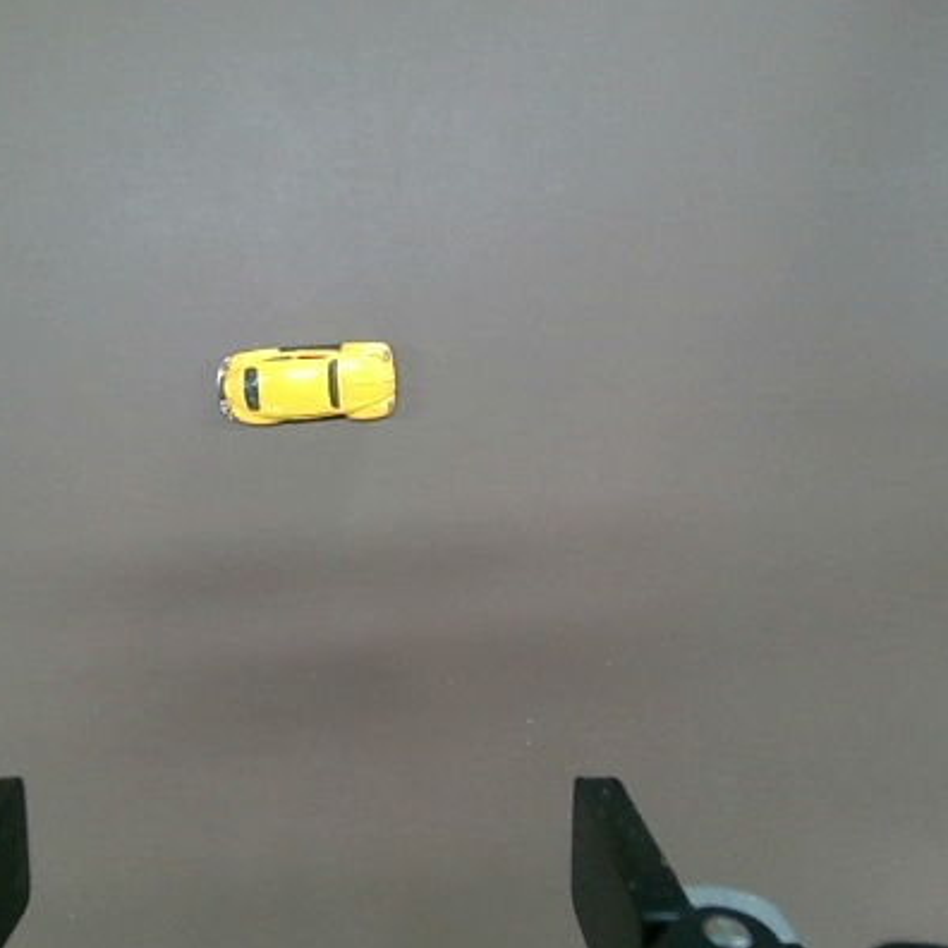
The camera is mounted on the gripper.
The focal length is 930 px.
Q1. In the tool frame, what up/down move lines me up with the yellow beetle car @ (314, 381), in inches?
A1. Move the gripper 2.6 inches up.

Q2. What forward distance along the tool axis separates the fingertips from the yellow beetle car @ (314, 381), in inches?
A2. Something like 15.9 inches.

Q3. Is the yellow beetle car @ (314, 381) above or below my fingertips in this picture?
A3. In the picture, the yellow beetle car @ (314, 381) is above the fingertips.

